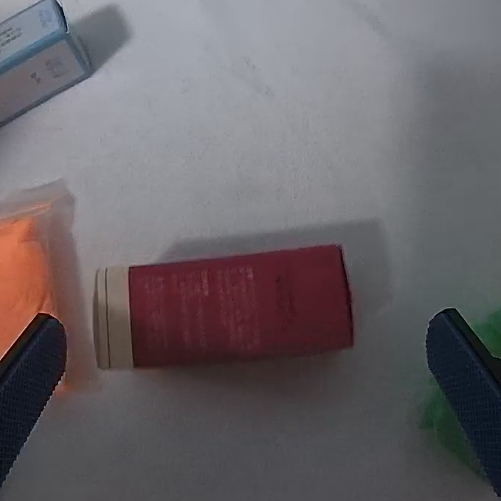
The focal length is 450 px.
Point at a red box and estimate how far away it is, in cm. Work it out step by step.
Pixel: (233, 307)
Opposite edges: (216, 258), (227, 363)
Apparent span = √((227 − 216)² + (363 − 258)²) = 106 px
Physical span ≈ 2.7 cm
Distance from the camera = focal length × physical span / apparent span = 450 × 2.7 / 106 = 11.5 cm
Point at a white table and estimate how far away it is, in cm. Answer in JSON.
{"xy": [314, 8], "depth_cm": 17.9}
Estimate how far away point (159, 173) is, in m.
0.16
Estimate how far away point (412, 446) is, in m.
0.12
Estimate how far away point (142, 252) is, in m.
0.15
